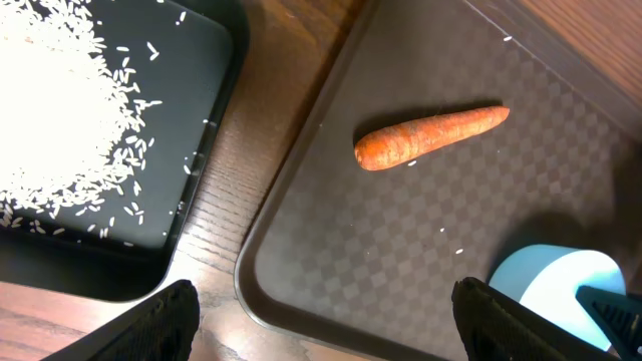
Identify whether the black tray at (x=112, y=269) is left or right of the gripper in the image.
left
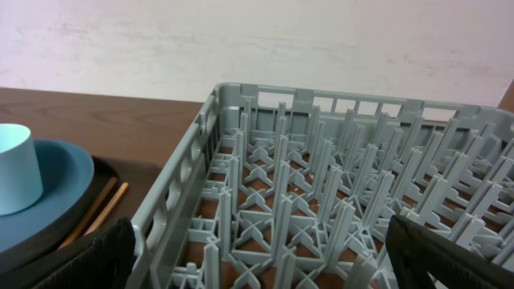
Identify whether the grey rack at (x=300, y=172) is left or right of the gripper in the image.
right
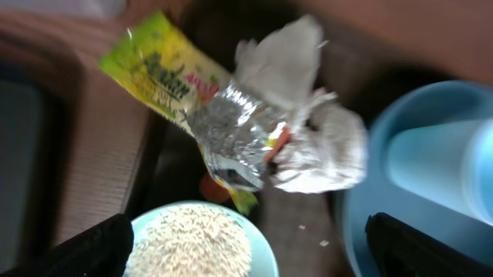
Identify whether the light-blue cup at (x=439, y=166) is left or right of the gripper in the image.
right
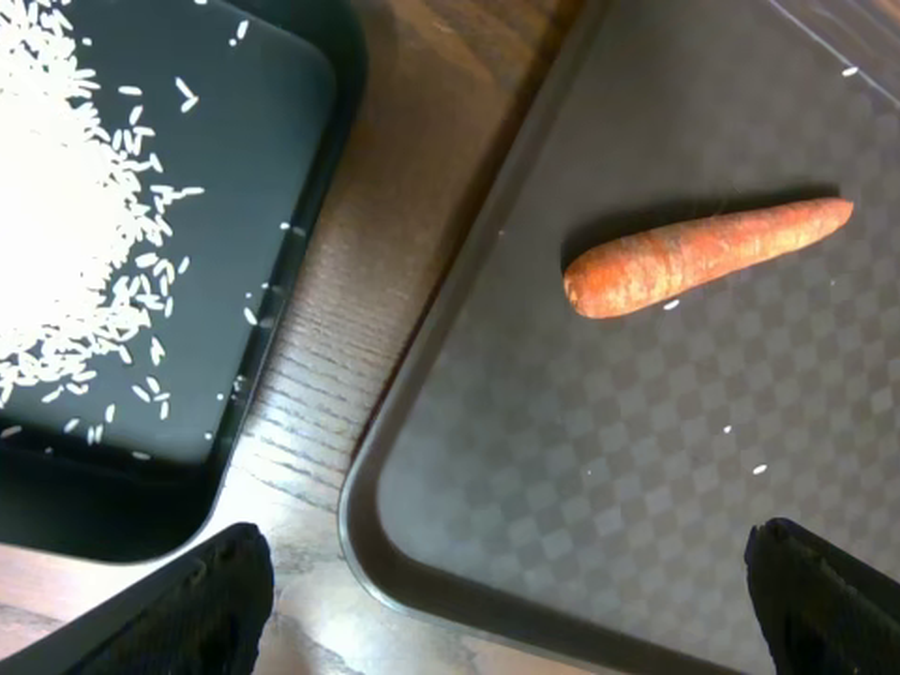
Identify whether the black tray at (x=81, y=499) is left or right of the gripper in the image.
left
